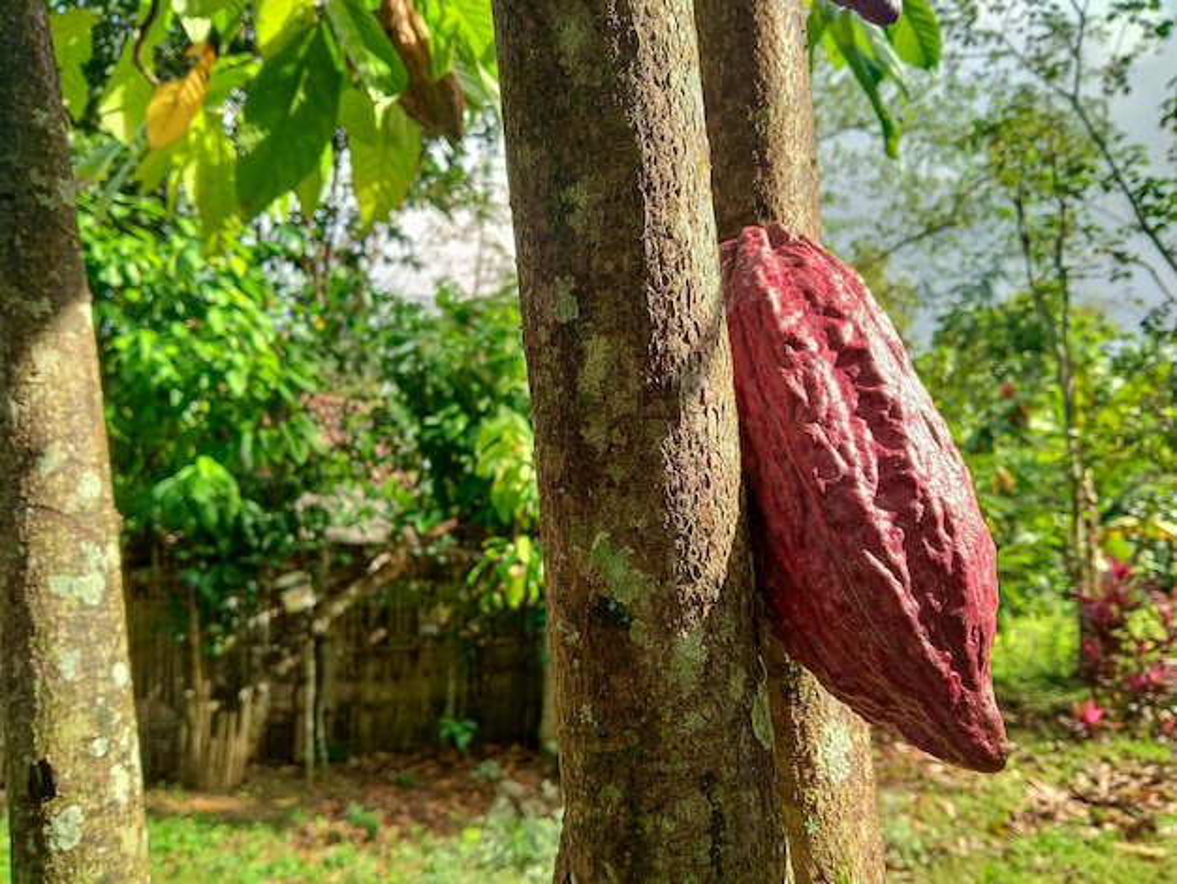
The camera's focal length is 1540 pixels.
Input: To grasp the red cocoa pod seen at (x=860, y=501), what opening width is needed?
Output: 7.6 cm
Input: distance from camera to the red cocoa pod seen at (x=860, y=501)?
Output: 52.4 cm
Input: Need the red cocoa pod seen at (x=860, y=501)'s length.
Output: 19.5 cm
